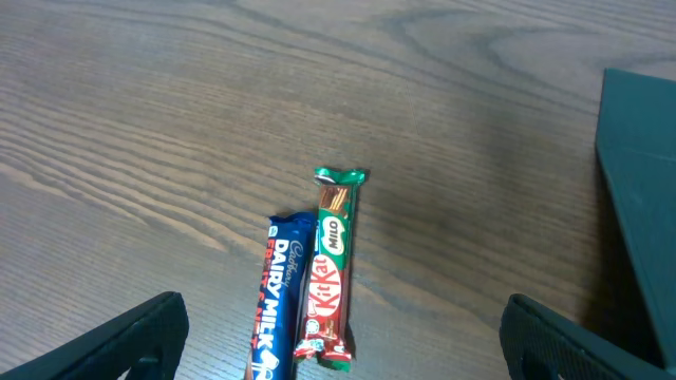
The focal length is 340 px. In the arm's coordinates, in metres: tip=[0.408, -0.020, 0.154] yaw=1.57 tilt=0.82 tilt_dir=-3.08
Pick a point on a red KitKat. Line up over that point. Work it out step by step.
Red KitKat: at (330, 268)
Going straight down, the gripper lands at: (352, 316)
Error right in the picture ~ -0.015 m
Error up in the picture ~ 0.031 m
Picture right, in the arm's axes = (cos(yaw), sin(yaw)) = (cos(1.57), sin(1.57)) = (0.001, 1.000)
Picture up, in the arm's axes = (-sin(yaw), cos(yaw)) = (-1.000, 0.001)
Move = error right * picture right + error up * picture up = -0.015 * (0.001, 1.000) + 0.031 * (-1.000, 0.001) = (-0.031, -0.015) m
Target = tip + move = (0.408, -0.020) + (-0.031, -0.015) = (0.377, -0.035) m
Length of the move = sqrt((-0.031)**2 + (-0.015)**2) = 0.034 m
Already lined up (within 0.02 m)? 0.034 >= 0.02, so no
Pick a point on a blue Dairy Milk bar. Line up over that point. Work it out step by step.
Blue Dairy Milk bar: at (277, 309)
Going straight down, the gripper lands at: (352, 316)
Error right in the picture ~ -0.050 m
Error up in the picture ~ 0.004 m
Picture right, in the arm's axes = (cos(yaw), sin(yaw)) = (cos(1.57), sin(1.57)) = (0.001, 1.000)
Picture up, in the arm's axes = (-sin(yaw), cos(yaw)) = (-1.000, 0.001)
Move = error right * picture right + error up * picture up = -0.050 * (0.001, 1.000) + 0.004 * (-1.000, 0.001) = (-0.004, -0.050) m
Target = tip + move = (0.408, -0.020) + (-0.004, -0.050) = (0.404, -0.070) m
Length of the move = sqrt((-0.004)**2 + (-0.050)**2) = 0.050 m
Already lined up (within 0.02 m)? 0.050 >= 0.02, so no
